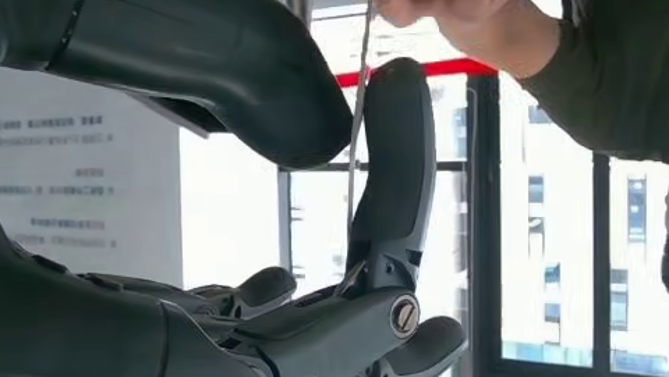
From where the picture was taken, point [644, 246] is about 10.9 ft away.
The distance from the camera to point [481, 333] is 11.9 ft.
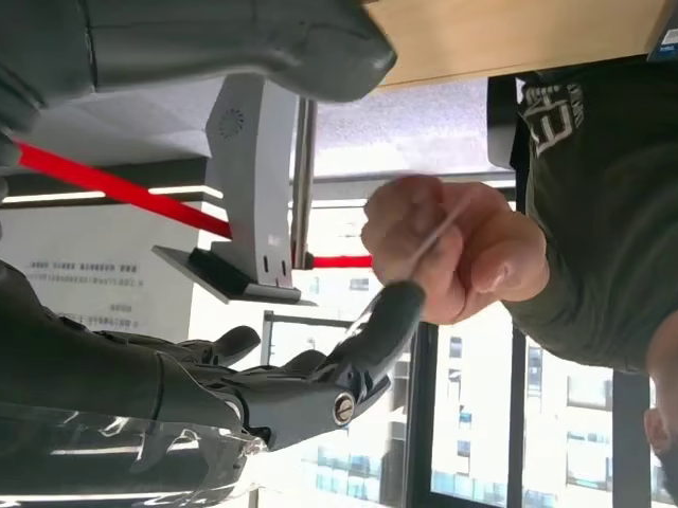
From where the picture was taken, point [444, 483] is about 11.1 ft away.
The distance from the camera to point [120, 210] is 12.0 ft.
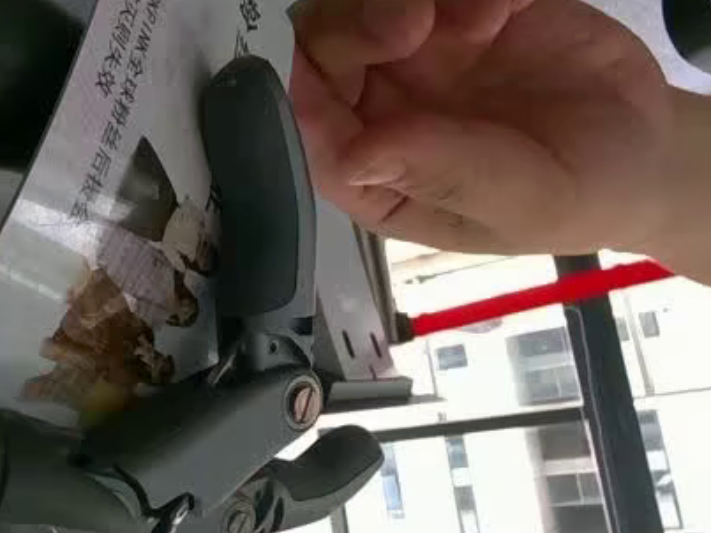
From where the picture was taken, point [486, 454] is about 12.2 ft away.
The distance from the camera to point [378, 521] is 12.7 ft.
